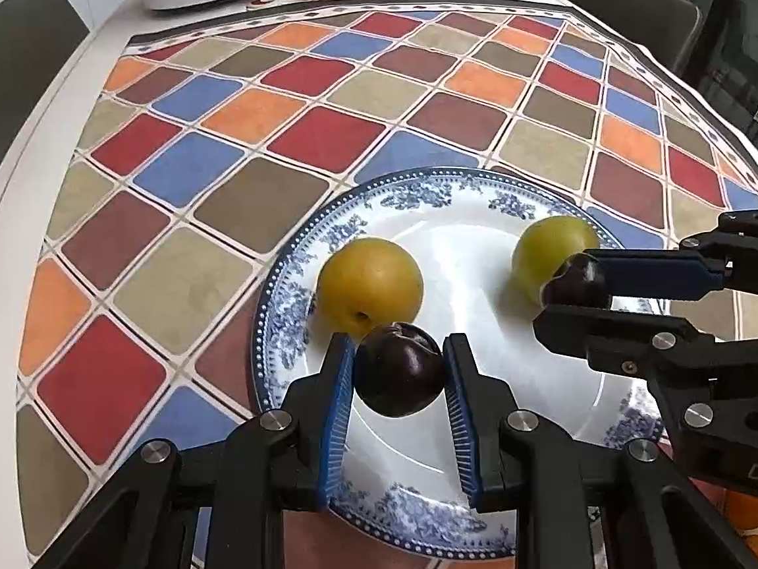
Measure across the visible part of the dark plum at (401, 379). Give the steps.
Actual span ≈ 2.7 cm
Opposite edges: (381, 327), (414, 413)
Span in the image = √((414 - 381)² + (413 - 327)²) = 92 px
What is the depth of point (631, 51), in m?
0.496
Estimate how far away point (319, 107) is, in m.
0.319
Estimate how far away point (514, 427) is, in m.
0.076
